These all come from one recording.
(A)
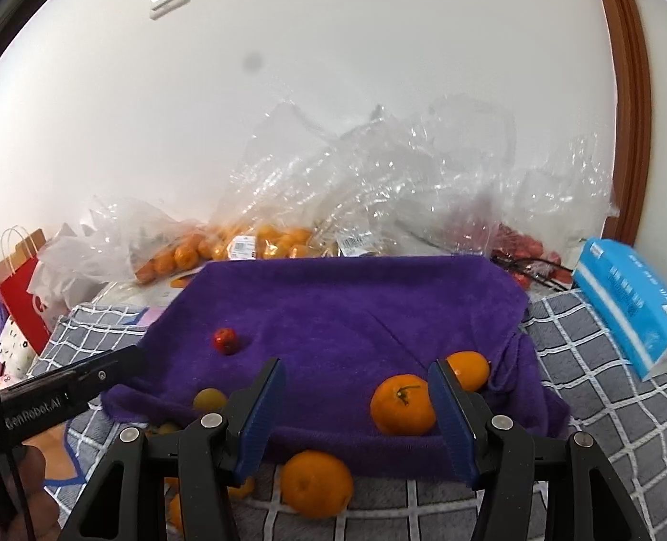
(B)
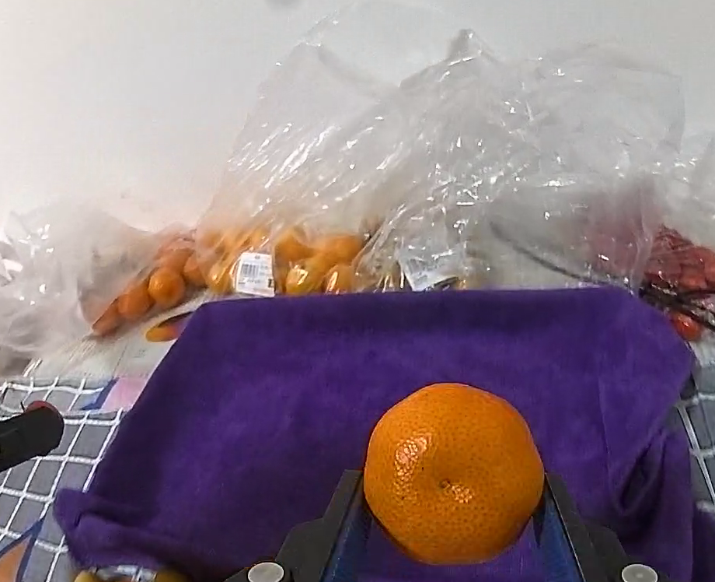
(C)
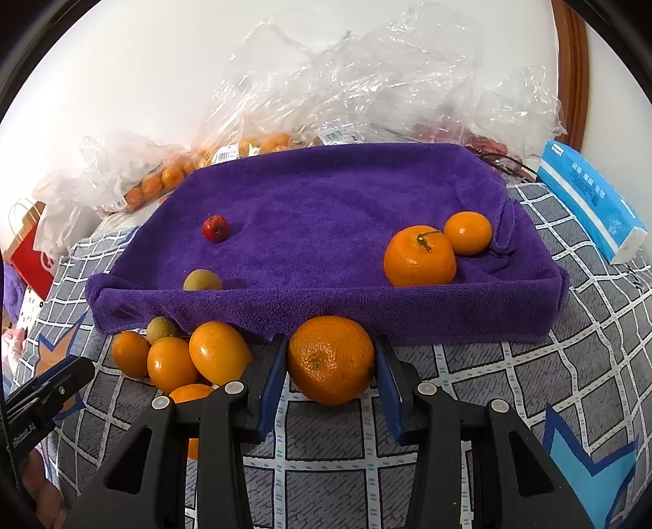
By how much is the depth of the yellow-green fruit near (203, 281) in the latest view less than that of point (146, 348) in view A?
3.5 inches
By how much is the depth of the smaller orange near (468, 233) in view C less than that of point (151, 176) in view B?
14.4 inches
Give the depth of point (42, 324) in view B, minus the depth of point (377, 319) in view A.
7.0 inches
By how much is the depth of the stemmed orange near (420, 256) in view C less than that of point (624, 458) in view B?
3.0 inches
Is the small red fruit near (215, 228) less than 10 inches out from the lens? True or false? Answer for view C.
true
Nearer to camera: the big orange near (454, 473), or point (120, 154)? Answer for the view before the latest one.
the big orange near (454, 473)
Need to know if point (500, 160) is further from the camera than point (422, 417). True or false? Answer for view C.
true
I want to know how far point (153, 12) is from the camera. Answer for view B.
15.9 inches
